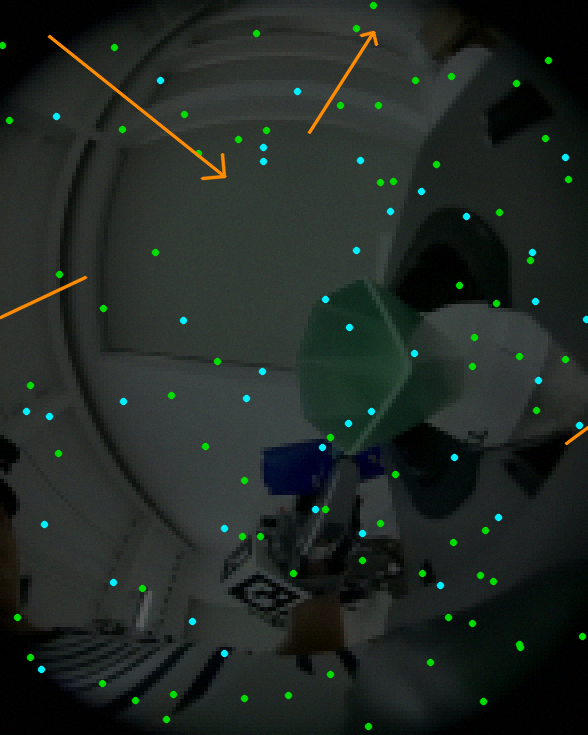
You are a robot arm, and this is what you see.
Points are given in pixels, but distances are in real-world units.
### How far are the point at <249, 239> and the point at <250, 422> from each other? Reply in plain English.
Around 95.2 cm.

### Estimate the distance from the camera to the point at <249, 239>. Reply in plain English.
I'd say 72.4 cm.

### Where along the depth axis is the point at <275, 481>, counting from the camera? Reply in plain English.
The depth is 14.9 cm.

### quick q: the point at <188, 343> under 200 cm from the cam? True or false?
True.

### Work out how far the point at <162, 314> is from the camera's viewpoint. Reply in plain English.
I'd estimate 85.2 cm.

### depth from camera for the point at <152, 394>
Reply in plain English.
Maybe 86.9 cm.

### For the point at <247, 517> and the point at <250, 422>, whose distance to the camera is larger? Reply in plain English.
Looks like the point at <247, 517>.

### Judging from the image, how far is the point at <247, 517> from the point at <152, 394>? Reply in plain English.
Just about 156.2 cm.

